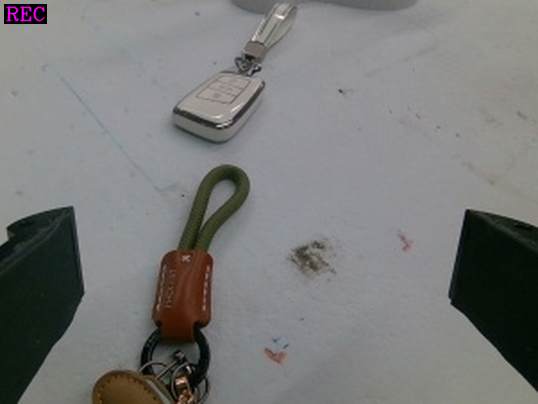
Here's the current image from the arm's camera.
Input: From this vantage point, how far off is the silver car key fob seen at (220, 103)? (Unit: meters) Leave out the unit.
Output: 0.236
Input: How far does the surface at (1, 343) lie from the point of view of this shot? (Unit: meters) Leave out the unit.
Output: 0.057
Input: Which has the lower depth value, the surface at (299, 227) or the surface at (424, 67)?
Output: surface at (299, 227)
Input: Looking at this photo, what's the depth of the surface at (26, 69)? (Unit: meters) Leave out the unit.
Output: 0.251
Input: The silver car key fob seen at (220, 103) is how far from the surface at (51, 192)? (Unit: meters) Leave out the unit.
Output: 0.111
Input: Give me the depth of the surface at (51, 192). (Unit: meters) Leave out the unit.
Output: 0.188
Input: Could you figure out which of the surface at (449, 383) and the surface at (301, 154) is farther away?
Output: surface at (301, 154)
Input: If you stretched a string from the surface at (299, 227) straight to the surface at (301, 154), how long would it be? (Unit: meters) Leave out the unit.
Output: 0.058
